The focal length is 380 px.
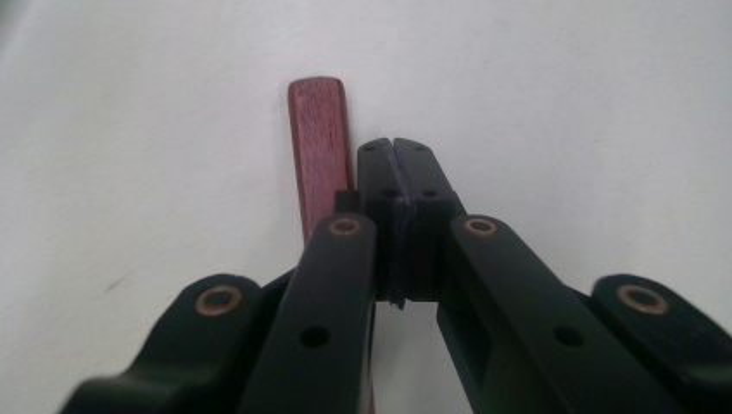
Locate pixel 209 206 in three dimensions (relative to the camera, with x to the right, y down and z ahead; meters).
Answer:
(-0.048, 0.000, 0.115)

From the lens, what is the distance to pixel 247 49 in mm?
122

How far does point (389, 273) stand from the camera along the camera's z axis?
8.9 centimetres

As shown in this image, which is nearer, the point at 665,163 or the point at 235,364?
the point at 235,364

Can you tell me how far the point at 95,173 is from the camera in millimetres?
113

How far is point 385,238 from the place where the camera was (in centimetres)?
8.6

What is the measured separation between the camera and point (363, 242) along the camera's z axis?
0.075m

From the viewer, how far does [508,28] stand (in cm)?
13.2

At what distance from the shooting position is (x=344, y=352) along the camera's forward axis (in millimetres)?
51

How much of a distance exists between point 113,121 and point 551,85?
14.5 centimetres

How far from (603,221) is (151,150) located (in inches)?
5.83

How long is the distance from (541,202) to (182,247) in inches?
4.52

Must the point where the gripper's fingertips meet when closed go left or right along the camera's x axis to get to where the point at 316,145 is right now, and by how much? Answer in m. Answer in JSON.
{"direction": "left", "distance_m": 0.018}

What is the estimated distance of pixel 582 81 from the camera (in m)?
0.132

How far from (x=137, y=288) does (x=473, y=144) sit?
0.114m

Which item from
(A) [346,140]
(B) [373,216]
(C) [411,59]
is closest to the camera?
(B) [373,216]

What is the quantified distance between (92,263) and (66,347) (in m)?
0.024

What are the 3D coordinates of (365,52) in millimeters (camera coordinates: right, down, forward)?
(0, -52, 126)

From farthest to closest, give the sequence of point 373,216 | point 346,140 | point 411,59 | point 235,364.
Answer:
point 411,59 → point 346,140 → point 373,216 → point 235,364

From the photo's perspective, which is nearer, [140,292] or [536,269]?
[536,269]

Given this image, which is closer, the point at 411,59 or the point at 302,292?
the point at 302,292

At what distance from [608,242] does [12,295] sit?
0.597 ft

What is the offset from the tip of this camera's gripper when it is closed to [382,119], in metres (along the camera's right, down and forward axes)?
(0.001, -0.024, 0.016)

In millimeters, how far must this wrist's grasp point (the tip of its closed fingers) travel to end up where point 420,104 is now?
37

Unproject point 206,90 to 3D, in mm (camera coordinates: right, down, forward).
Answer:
(-51, -37, 119)

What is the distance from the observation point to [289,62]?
123 millimetres

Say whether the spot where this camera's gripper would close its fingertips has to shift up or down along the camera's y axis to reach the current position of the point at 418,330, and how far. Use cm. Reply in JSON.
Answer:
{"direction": "down", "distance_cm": 4.1}
